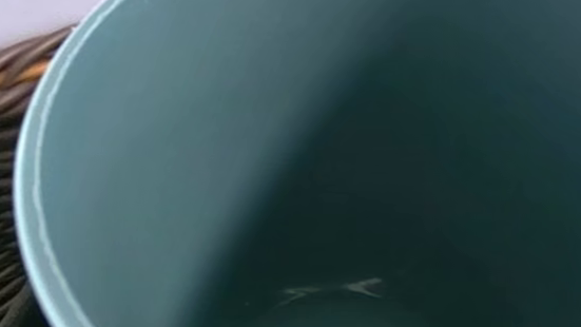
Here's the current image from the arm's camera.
(1) Check whether the distance from the camera to the point at <18, 262> is below 360 mm.
Solution: yes
(2) How far from the camera would you say the point at <6, 112> is? (in mm)
Solution: 143 mm.
(3) From the camera, how far is the point at <31, 82>? (in mm)
Solution: I'd estimate 144 mm.
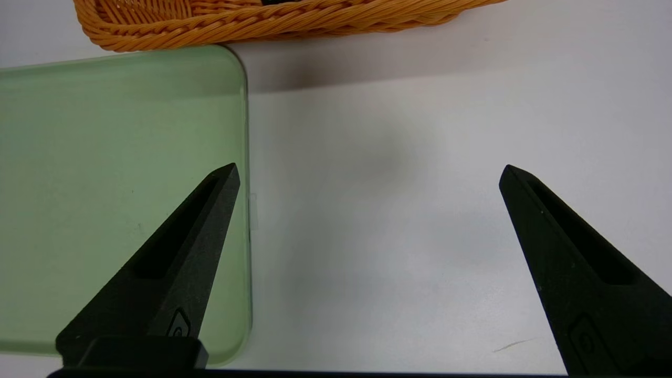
(4) Check whether the distance from the camera to the large light-green tray at pixel <105, 184> is below 130 mm.
Solution: no
(5) How far from the camera would you say the point at <354, 211> is? (in mm)
Solution: 274 mm.
(6) From the camera, how far is the point at <438, 328>? (in mm)
Solution: I'd estimate 258 mm.
